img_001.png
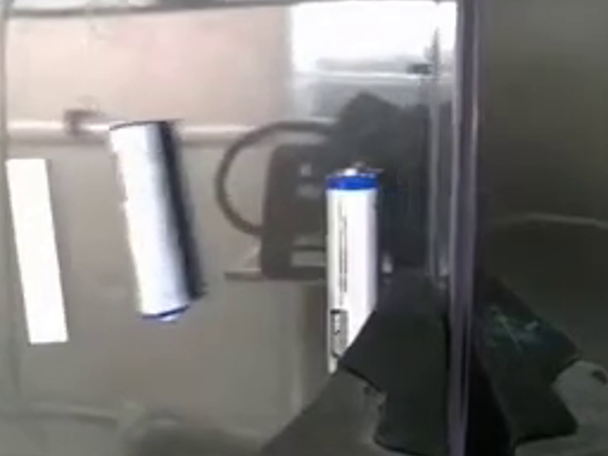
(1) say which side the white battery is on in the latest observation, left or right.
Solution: left
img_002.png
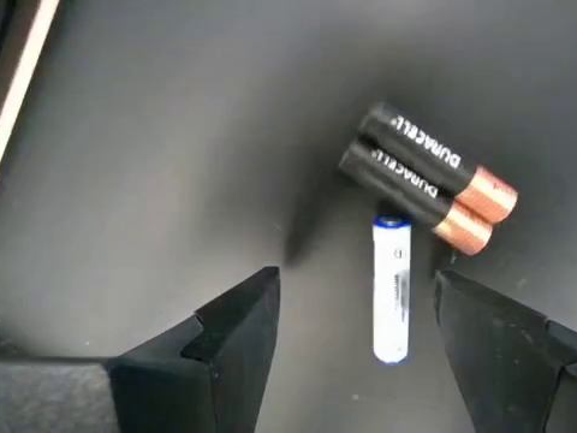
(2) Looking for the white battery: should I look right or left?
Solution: right
